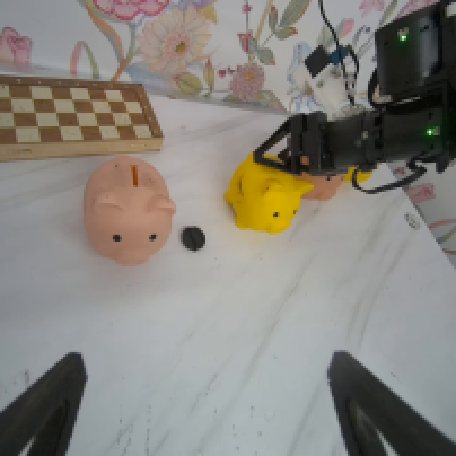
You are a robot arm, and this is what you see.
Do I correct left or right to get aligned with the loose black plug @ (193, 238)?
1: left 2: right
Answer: 1
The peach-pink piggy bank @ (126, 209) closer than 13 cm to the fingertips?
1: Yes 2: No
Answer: 2
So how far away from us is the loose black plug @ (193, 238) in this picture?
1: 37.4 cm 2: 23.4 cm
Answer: 1
